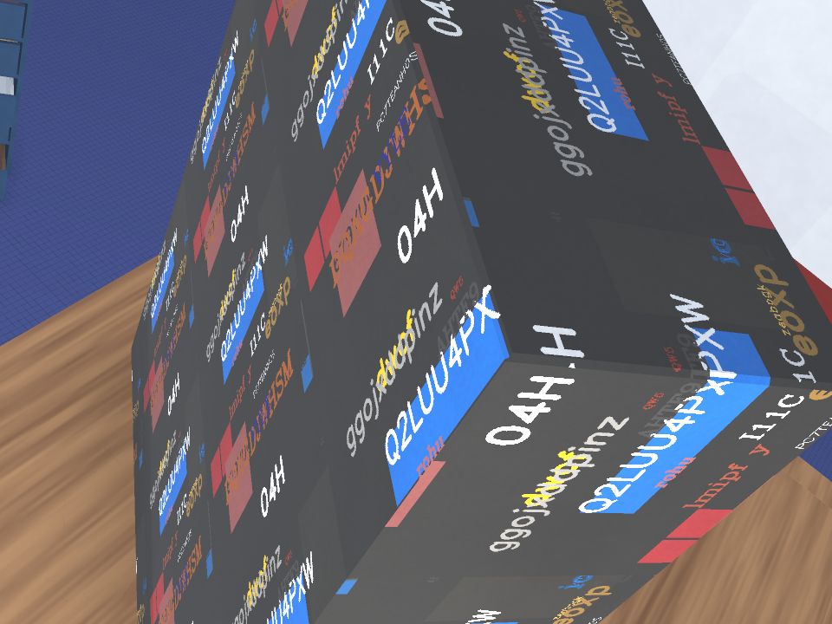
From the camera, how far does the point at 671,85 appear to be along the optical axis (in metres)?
0.176

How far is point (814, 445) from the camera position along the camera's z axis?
3.023 metres

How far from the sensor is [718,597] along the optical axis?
400 millimetres

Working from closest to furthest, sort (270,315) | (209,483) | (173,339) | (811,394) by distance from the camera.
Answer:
1. (811,394)
2. (270,315)
3. (209,483)
4. (173,339)

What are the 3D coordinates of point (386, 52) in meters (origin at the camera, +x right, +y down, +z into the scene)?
(-0.005, -0.042, 0.158)

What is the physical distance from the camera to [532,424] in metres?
0.126

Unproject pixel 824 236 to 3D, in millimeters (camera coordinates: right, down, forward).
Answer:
(1204, -223, 2905)

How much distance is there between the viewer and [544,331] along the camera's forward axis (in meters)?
0.119

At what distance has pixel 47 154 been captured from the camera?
2.573m

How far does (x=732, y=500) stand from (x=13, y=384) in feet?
0.861

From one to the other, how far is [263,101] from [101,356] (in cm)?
16.9

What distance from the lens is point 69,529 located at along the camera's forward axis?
12.33 inches

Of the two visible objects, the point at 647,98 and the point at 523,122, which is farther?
the point at 647,98

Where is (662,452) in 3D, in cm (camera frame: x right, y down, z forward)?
(3.5, 2.0, 13.9)

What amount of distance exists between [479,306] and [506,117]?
0.039 m

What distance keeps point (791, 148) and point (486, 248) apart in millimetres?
2927

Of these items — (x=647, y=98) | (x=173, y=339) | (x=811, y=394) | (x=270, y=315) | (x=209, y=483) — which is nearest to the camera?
(x=811, y=394)

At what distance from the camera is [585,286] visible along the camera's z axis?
12.8cm

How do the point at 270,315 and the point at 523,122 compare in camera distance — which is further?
the point at 270,315

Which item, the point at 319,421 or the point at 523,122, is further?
the point at 319,421

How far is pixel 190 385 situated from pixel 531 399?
164mm

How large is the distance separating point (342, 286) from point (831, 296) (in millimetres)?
1519

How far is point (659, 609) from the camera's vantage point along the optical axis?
1.260 ft
